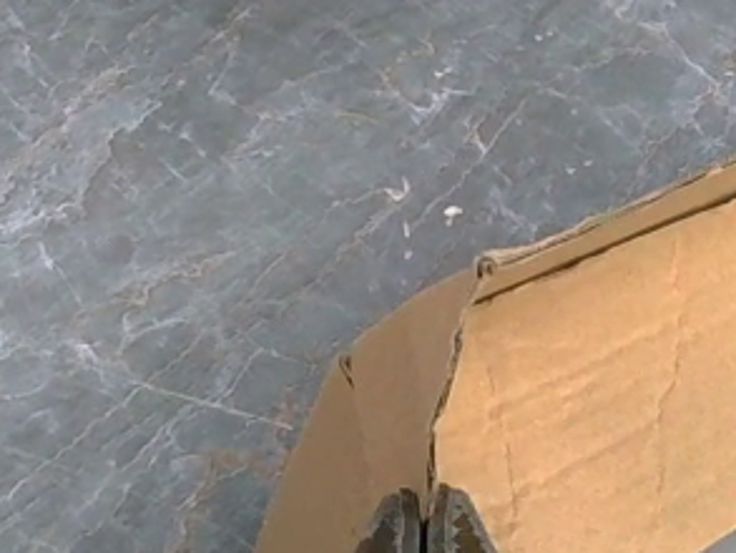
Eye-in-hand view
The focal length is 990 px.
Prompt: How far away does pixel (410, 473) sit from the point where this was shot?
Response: Approximately 14.8 cm.

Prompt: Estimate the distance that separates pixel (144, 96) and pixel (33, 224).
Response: Approximately 7.5 cm.

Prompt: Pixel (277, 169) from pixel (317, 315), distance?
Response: Approximately 6.9 cm.

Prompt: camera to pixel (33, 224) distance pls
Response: Approximately 38.4 cm.

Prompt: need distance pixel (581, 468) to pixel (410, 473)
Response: Approximately 4.0 cm.

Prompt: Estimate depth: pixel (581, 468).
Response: Approximately 17.2 cm.

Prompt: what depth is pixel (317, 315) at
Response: Approximately 38.8 cm.

